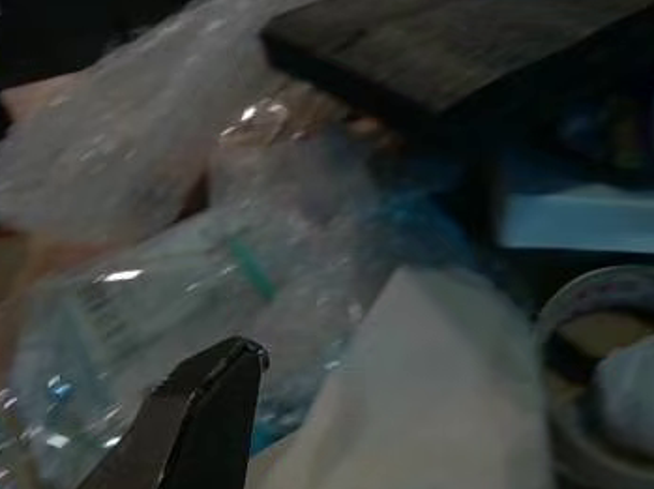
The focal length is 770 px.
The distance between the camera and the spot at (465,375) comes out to 8 inches.
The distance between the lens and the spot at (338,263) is 11 inches.
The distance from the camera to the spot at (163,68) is 12 inches.
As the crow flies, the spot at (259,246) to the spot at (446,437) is 5 inches.
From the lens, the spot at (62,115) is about 12 inches away.
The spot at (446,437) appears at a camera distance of 7 inches.
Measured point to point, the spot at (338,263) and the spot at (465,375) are 3 inches apart.
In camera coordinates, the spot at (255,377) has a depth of 4 inches.
